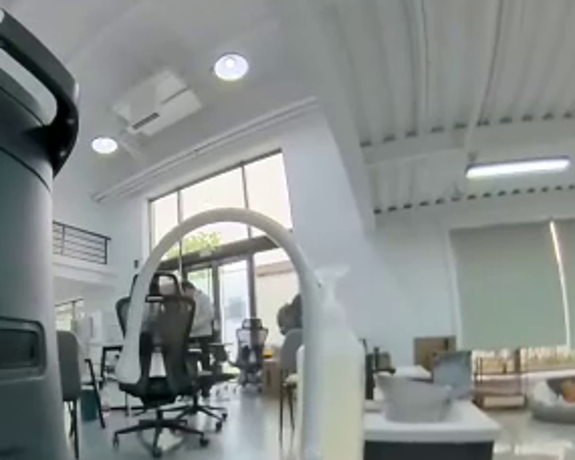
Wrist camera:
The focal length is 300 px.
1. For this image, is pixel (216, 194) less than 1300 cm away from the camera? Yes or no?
yes
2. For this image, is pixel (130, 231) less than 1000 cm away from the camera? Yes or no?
yes
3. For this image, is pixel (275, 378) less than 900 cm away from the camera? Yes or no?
yes
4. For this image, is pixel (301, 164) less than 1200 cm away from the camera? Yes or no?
yes
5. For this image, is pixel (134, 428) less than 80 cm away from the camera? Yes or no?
no
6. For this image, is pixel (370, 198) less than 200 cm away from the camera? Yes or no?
no
